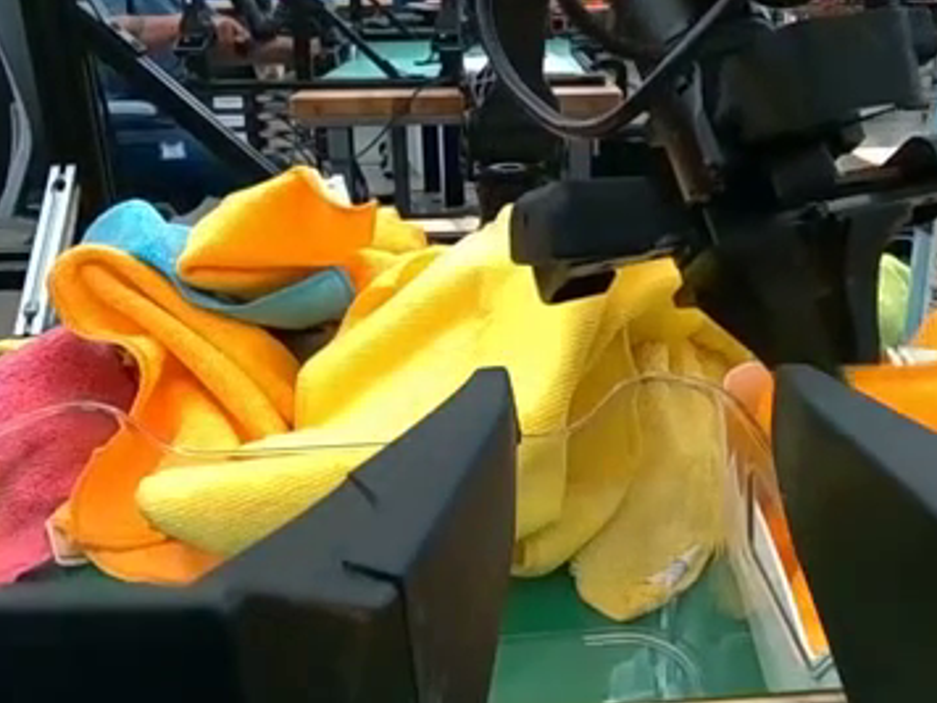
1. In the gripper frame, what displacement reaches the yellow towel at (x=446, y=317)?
Using the gripper's own axes, the move from the fingertips to the yellow towel at (x=446, y=317) is 6.3 cm left, 9.9 cm down and 25.8 cm forward.
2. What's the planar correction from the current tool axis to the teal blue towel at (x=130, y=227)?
Move the gripper 22.7 cm left and 7.3 cm down.
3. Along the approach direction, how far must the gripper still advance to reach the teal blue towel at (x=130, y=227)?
The teal blue towel at (x=130, y=227): 31.1 cm.
